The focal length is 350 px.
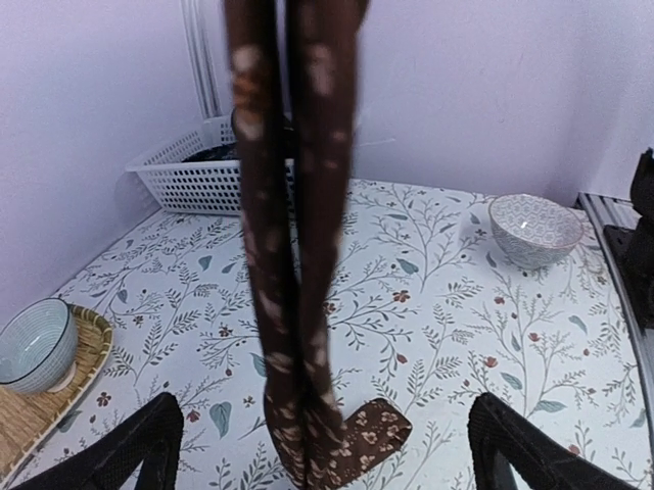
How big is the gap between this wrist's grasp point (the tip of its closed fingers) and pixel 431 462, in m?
0.170

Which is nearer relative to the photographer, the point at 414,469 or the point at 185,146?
the point at 414,469

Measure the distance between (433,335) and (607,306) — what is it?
0.683 feet

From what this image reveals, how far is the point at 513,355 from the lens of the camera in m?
0.267

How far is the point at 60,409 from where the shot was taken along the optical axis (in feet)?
0.688

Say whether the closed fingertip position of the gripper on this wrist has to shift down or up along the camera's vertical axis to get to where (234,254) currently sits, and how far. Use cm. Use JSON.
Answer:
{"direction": "up", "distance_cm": 3.3}

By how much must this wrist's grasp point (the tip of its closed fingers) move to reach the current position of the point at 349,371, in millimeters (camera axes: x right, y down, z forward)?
(22, 59, 187)

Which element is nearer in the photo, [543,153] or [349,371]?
[349,371]

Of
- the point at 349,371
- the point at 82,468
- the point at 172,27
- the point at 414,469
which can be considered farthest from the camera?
the point at 172,27

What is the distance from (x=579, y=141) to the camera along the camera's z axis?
1.487 ft

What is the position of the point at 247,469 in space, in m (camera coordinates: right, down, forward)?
(-0.055, 0.166, 0.212)

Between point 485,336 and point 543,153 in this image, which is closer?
point 485,336

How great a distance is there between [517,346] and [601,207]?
36.3 cm

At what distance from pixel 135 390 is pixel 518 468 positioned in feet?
1.038

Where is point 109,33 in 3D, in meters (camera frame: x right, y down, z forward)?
(-0.352, -0.341, 0.430)

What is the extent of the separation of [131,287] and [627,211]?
0.764m

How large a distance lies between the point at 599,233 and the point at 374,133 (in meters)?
0.410

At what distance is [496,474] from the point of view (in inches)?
2.93

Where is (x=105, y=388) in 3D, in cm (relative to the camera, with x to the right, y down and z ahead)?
(-21.1, 14.4, 27.2)

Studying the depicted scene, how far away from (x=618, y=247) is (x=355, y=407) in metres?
0.399

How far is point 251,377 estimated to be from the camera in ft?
0.926

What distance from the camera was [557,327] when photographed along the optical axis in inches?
11.09

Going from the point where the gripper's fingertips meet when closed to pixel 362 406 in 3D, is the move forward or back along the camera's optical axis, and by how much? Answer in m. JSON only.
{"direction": "forward", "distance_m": 0.140}

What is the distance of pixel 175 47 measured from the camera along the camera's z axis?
56.8 cm

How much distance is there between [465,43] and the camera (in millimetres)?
453

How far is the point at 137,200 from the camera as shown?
0.563 metres

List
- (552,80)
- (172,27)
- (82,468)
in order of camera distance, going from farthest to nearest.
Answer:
(172,27)
(552,80)
(82,468)
